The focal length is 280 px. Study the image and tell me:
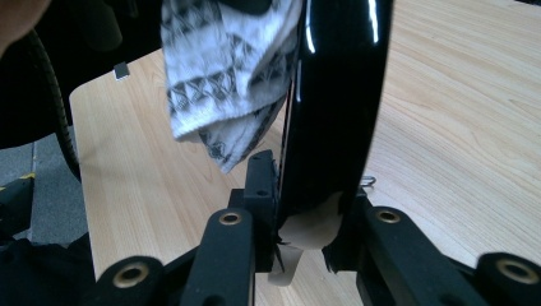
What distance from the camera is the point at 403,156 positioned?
25.6 centimetres

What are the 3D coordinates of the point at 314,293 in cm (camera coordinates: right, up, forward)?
(3.2, -10.1, 19.7)

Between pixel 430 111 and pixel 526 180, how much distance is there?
0.323 feet

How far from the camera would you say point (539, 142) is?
24.1cm

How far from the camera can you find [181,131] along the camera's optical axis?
144mm

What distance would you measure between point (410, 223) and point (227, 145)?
0.103 meters

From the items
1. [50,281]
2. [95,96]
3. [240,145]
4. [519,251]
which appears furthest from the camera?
[95,96]

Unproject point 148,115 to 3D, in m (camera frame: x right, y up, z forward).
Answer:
(-0.160, 0.050, 0.365)

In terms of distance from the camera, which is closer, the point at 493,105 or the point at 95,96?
the point at 493,105

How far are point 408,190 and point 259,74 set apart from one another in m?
0.174

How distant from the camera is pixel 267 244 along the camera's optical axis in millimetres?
79

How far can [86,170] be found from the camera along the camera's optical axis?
1.057 ft

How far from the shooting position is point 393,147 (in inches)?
10.39

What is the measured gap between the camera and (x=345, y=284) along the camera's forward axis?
0.648 ft

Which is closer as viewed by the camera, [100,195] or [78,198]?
[100,195]

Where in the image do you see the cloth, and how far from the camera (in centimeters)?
(223, 77), 13.9 centimeters

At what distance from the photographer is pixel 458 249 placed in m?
0.199

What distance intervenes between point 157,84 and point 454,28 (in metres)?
0.418
